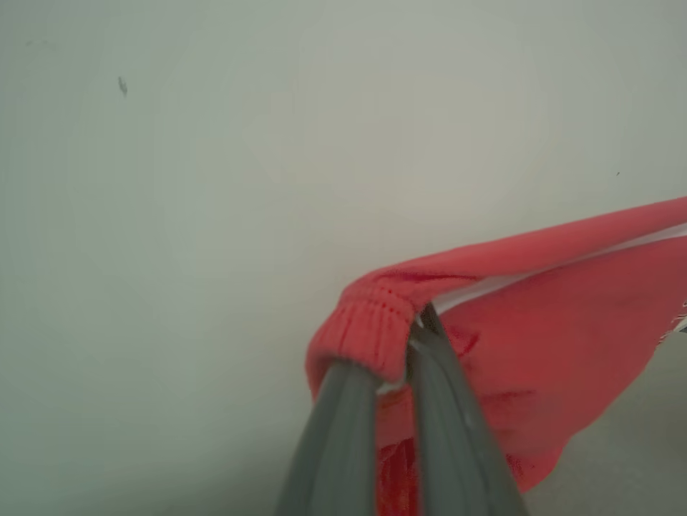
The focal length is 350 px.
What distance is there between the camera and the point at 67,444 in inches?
10.83

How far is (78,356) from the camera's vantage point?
0.26 m

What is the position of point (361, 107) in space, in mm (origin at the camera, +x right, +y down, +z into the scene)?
(15, -124, 289)

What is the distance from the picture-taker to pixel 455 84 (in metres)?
0.32

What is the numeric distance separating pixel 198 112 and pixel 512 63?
0.30 metres

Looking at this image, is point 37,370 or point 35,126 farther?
point 37,370

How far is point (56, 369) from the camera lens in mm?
252

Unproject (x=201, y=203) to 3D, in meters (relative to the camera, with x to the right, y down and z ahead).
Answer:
(-0.099, -0.038, 0.254)

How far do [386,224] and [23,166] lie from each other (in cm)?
26.3

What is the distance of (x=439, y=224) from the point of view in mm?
378

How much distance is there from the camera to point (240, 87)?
237 mm

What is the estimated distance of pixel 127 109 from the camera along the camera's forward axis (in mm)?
217

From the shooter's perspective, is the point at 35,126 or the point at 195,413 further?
the point at 195,413

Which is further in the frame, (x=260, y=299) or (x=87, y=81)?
(x=260, y=299)

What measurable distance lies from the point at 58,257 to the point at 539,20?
1.503 ft

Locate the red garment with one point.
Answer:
[587,294]

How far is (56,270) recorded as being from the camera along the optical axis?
0.758 ft

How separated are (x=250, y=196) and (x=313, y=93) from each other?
0.09 m
